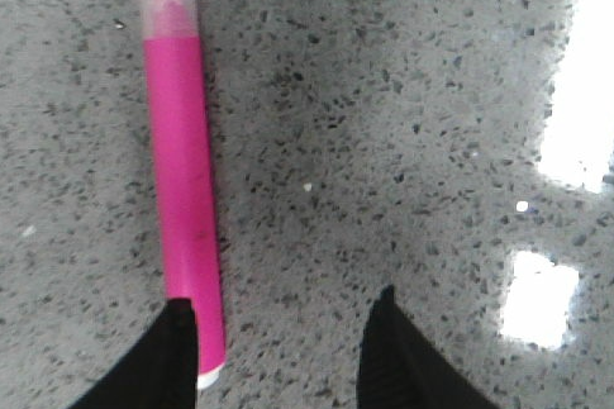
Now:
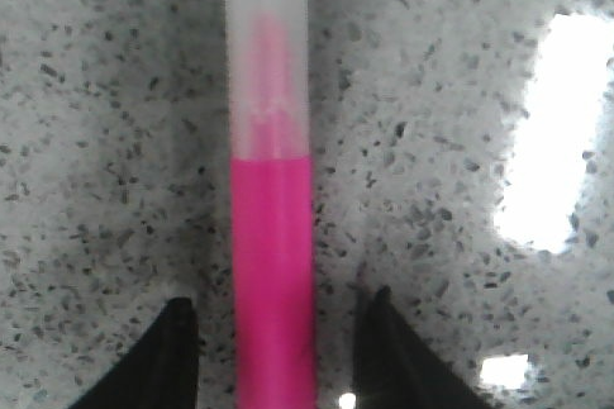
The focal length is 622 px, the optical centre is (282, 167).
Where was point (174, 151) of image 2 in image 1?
[110, 43]
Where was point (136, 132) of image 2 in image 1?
[83, 31]
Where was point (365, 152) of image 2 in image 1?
[240, 35]
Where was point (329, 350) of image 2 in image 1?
[226, 184]
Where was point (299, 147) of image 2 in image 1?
[187, 28]
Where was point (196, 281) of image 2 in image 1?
[131, 139]
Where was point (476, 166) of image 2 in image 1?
[316, 39]
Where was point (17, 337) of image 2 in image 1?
[10, 188]
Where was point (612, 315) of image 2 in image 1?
[414, 142]
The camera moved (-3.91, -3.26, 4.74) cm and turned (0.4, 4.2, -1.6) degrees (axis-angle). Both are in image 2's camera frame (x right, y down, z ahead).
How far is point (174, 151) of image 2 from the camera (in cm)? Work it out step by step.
Same point in image 1: (110, 43)
Lens distortion: small
Without the rotation = (110, 43) rotated by (-0.4, -4.2, 1.6) degrees = (64, 39)
Shift in y = 39 − 151 = -112 px
Pixels from centre = 39 − 167 = -128 px
Depth = (focal length × move down − pixels from centre × move ahead) / shift = (622 × (-3.26) − (-128) × 4.74) / (-112) = (-2027.72 − (-606.72)) / (-112) = -1421 / (-112) = 12.7 cm
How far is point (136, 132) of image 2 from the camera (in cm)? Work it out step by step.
Same point in image 1: (83, 31)
Lens distortion: small
Without the rotation = (83, 31) rotated by (-0.4, -4.2, 1.6) degrees = (36, 26)
Shift in y = 26 − 132 = -106 px
Pixels from centre = 26 − 167 = -141 px
Depth = (focal length × move down − pixels from centre × move ahead) / shift = (622 × (-3.26) − (-141) × 4.74) / (-106) = (-2027.72 − (-668.34)) / (-106) = -1359.38 / (-106) = 12.8 cm
